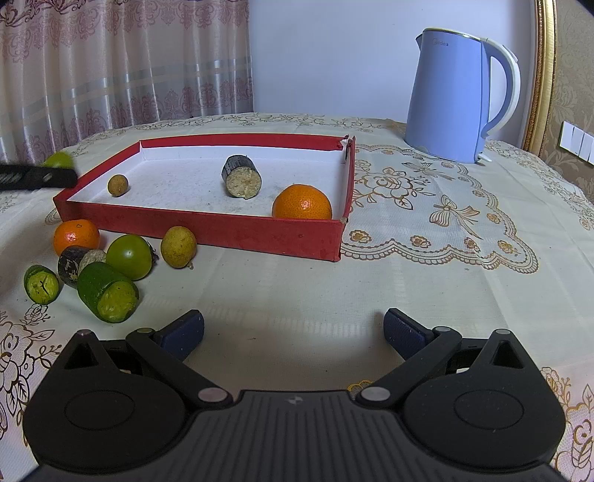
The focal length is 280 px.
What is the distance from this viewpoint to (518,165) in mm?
427

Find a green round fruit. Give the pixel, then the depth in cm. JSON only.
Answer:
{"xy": [130, 256], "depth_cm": 16.8}

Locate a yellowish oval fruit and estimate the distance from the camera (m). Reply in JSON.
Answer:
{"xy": [178, 246], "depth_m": 0.181}

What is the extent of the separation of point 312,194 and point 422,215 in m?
0.128

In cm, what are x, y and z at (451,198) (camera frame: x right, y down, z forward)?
(17.9, -5.7, 28.1)

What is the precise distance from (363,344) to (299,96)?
4.039 feet

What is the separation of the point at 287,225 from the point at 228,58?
1314 millimetres

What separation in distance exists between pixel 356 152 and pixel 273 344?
331mm

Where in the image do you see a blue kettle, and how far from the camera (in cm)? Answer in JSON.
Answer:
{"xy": [453, 100], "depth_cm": 35.1}

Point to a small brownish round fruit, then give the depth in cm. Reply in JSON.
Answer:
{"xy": [118, 185], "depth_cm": 27.3}

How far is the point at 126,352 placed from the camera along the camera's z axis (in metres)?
0.075

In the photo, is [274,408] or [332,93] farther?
[332,93]

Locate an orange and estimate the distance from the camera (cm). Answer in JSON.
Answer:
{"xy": [302, 203], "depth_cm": 18.9}

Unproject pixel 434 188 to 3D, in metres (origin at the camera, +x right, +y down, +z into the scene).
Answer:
(0.166, -0.071, 0.299)

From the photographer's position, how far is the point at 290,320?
159 mm

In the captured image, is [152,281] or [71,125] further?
[71,125]

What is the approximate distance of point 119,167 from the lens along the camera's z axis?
0.329 metres

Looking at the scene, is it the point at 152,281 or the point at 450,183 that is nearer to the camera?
the point at 152,281

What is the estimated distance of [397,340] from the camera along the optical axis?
115 millimetres

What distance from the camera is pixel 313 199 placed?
191 mm

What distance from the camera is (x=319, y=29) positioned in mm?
890

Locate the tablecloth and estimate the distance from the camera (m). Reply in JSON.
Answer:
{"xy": [408, 278], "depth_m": 0.186}

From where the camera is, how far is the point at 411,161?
0.371 metres
